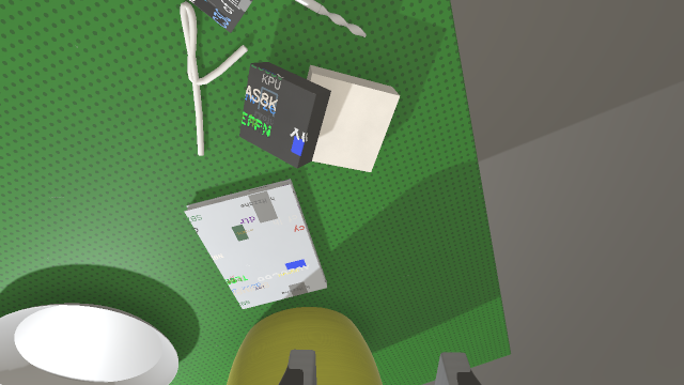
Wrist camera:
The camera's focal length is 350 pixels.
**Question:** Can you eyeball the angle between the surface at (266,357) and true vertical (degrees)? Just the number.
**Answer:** 5

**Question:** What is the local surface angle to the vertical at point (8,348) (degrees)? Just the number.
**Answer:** 52

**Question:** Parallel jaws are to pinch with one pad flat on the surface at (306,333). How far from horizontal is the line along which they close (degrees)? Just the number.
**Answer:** 10

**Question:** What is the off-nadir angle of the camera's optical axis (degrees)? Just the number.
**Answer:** 35

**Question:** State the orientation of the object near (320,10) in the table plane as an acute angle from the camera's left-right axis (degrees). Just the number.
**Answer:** 28

